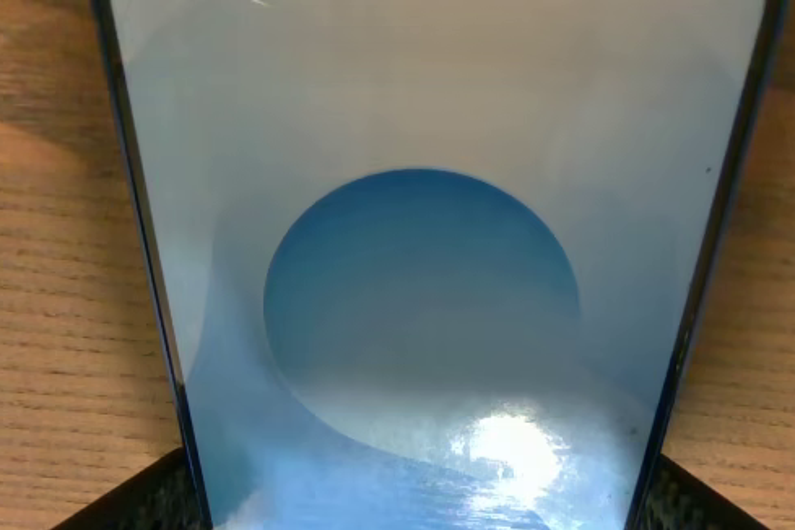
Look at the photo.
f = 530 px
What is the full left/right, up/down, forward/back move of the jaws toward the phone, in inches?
right by 0 inches, up by 2 inches, back by 0 inches
